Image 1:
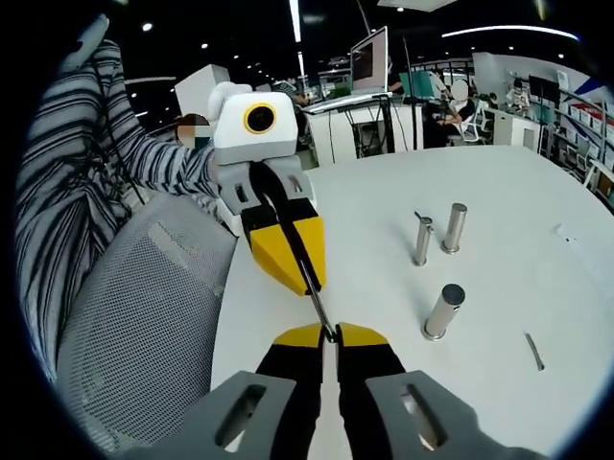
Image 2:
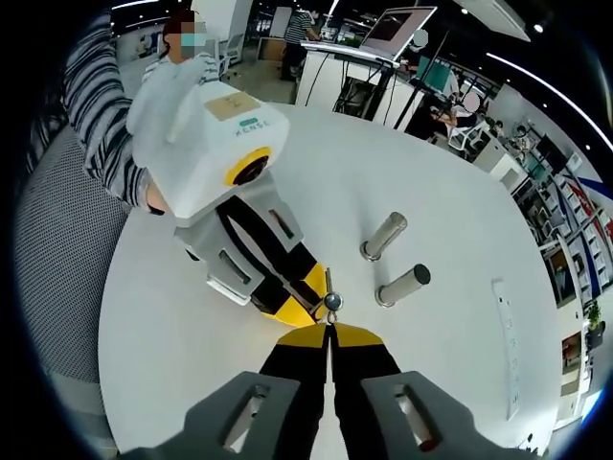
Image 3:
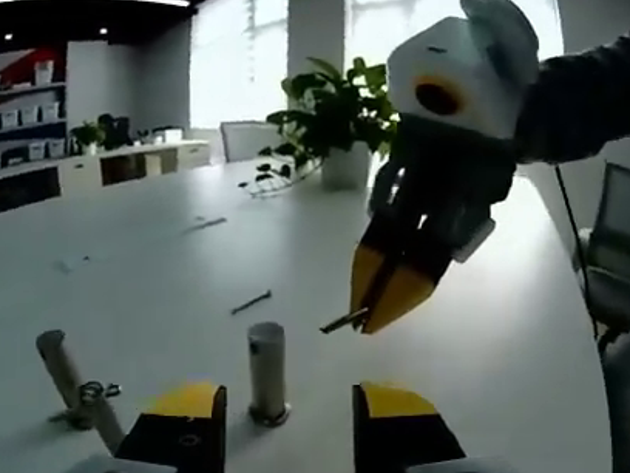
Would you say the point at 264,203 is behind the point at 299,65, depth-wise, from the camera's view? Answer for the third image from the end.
no
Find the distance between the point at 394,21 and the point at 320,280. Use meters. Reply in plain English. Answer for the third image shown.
The point at 394,21 and the point at 320,280 sit about 2.770m from each other.
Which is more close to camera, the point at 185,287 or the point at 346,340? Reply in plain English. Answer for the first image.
Comparing how far the point at 185,287 and the point at 346,340 are from the camera, the nearer is the point at 346,340.
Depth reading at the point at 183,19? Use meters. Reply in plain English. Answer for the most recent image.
The distance between the camera and the point at 183,19 comes out to 3.809m.
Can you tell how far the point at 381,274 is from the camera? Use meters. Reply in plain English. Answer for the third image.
The point at 381,274 is at a depth of 0.185m.
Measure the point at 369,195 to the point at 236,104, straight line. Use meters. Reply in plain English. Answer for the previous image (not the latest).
The point at 236,104 lies at a distance from the point at 369,195 of about 0.243m.
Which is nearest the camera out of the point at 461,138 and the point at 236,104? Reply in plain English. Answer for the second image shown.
In the depth comparison of the point at 461,138 and the point at 236,104, the closer one is the point at 236,104.
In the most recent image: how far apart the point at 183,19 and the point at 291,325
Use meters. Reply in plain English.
Going straight from the point at 183,19 to the point at 291,325 covers 5.201m.
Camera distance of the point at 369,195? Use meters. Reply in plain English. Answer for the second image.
Looking through the camera, the point at 369,195 is about 0.286m away.
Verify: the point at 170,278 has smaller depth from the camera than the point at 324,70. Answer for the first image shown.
yes
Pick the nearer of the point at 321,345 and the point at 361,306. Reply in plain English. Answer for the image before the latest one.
Looking at the point at 321,345 and the point at 361,306, what sits nearer the lens is the point at 321,345.
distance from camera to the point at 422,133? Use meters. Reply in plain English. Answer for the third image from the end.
The range from the camera to the point at 422,133 is 1.765m.
